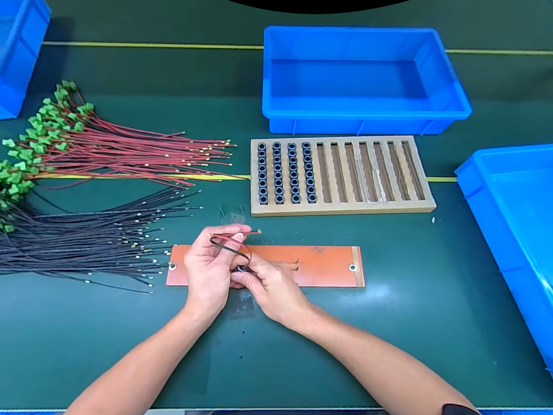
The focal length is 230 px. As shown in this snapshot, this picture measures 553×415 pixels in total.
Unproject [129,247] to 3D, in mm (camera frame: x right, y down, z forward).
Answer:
(-270, 73, 431)

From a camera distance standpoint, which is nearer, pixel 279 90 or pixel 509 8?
pixel 279 90

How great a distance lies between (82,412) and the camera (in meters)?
0.278

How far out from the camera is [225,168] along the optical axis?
1.673 ft

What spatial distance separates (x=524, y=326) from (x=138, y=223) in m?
0.695

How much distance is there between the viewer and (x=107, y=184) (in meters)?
0.484

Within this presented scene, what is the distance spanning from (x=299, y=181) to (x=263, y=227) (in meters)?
0.116

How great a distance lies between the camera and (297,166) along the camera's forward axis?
18.87 inches

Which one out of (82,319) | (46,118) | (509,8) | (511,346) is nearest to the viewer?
(511,346)

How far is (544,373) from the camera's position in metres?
0.360

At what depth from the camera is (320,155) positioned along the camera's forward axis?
0.503 meters

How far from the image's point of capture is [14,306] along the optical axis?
0.423 metres

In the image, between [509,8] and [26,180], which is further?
[509,8]

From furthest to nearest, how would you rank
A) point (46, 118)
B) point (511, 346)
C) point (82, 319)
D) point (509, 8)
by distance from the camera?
point (509, 8) → point (46, 118) → point (82, 319) → point (511, 346)

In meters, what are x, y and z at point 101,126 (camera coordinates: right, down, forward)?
(-0.396, -0.184, 0.531)

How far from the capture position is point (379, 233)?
0.449 m

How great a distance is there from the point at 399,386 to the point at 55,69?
98.4cm

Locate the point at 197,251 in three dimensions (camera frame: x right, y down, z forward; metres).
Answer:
(-0.116, 0.065, 0.344)

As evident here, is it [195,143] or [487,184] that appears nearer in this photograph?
[487,184]

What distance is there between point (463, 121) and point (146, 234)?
2.673 ft

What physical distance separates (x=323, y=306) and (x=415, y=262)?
0.641 ft

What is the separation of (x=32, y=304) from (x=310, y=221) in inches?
21.28

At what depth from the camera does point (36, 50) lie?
623 millimetres
